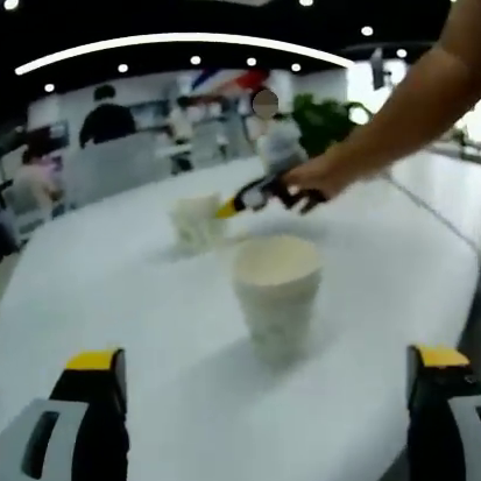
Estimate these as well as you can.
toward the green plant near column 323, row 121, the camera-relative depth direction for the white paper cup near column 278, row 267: farther
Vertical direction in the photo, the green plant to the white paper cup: down.
